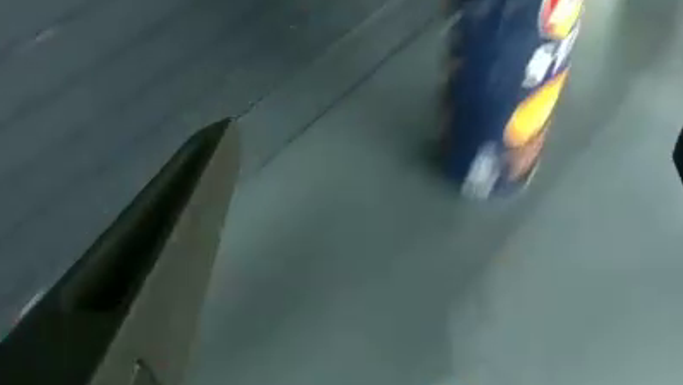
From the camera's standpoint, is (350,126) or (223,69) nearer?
(223,69)

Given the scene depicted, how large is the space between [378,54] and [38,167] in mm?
225

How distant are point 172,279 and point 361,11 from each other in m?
0.29

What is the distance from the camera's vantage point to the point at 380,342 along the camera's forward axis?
0.979ft

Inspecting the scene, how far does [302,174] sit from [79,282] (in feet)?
0.90

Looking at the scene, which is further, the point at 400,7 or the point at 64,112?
the point at 400,7

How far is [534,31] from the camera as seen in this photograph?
0.23 metres

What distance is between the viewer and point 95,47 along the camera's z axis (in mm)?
239

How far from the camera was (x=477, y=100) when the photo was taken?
0.27 metres

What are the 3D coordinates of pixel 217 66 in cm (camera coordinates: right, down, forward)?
(-6.2, -6.4, 29.4)

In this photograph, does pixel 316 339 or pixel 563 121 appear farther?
pixel 563 121

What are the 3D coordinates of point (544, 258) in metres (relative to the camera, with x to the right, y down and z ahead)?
(0.117, 0.039, 0.313)

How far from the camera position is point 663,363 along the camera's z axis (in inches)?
10.85

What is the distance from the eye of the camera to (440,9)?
1.406 ft

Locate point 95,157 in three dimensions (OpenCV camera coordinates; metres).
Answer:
(-0.109, -0.016, 0.268)

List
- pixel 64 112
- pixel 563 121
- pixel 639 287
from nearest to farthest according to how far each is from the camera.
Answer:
pixel 64 112
pixel 639 287
pixel 563 121

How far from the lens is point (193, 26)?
26.9 cm

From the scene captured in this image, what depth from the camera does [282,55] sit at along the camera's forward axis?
0.33 m

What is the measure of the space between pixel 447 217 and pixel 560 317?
8.6 centimetres

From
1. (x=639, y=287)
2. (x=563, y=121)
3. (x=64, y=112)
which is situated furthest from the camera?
(x=563, y=121)

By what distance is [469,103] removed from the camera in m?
0.28

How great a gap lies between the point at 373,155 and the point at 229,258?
0.11 meters

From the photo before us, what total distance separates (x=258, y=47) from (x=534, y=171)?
7.20 inches
